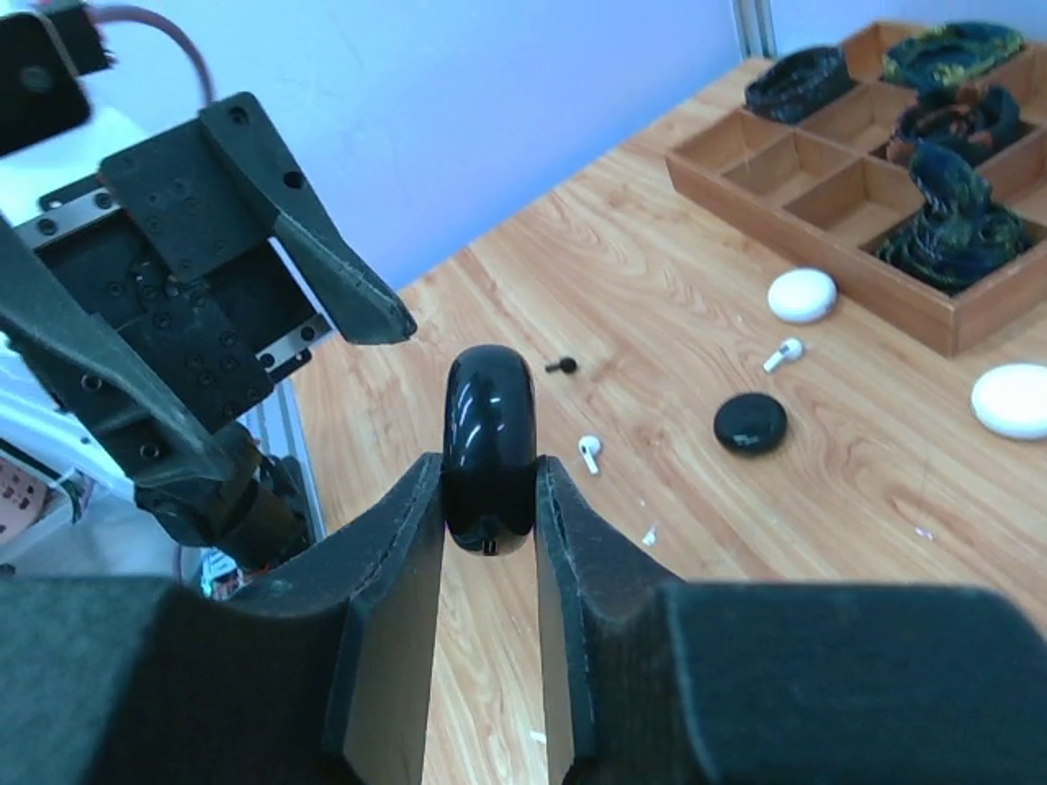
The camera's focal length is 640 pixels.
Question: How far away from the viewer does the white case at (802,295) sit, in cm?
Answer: Approximately 48.8cm.

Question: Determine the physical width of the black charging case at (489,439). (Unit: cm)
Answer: Around 1.9cm across.

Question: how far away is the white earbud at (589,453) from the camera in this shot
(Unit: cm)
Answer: 48.6cm.

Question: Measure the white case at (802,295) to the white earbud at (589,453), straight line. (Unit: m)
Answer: Around 0.205m, point to point.

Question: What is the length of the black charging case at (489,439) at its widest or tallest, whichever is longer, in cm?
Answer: Around 4.6cm, longest side.

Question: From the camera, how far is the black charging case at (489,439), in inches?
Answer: 5.2in or so.

